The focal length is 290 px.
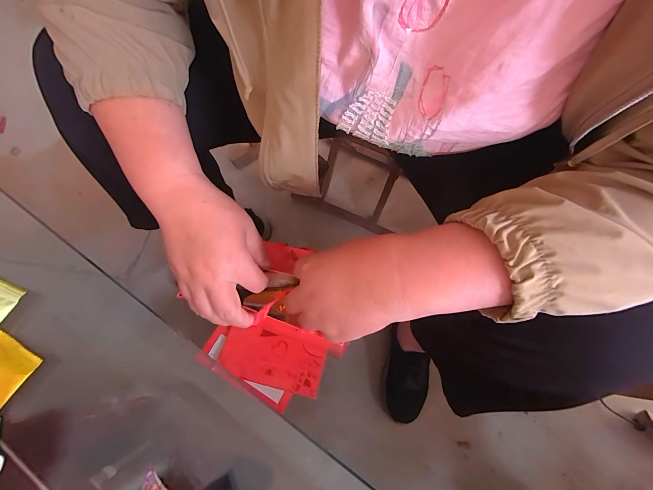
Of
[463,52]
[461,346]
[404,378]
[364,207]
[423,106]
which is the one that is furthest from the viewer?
[364,207]

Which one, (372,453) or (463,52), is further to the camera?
(372,453)

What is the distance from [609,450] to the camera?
615mm

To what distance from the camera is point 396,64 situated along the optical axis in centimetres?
21.3

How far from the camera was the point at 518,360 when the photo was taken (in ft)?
1.220

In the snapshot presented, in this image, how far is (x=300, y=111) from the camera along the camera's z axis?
23.4cm

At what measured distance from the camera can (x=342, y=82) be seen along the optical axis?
0.780 feet

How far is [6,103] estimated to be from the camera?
36.66 inches

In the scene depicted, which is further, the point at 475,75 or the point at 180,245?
the point at 180,245

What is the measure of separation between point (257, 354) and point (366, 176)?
1.853ft

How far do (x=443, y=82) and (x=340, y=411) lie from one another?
664 mm

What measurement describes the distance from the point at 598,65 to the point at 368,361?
642 mm

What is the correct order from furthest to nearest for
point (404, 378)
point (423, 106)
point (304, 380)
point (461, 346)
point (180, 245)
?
point (404, 378), point (304, 380), point (461, 346), point (180, 245), point (423, 106)

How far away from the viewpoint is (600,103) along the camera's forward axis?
0.172 metres

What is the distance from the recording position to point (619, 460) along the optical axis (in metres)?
0.608

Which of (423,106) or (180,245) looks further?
(180,245)

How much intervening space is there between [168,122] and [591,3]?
0.305 metres

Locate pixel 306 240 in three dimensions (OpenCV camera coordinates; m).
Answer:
(-0.056, -0.014, 0.800)

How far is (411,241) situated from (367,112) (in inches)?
4.64

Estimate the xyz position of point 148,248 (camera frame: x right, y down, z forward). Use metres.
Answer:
(-0.480, 0.009, 0.776)

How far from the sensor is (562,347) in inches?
12.78

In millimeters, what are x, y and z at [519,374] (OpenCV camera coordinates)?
(242, 162, 362)
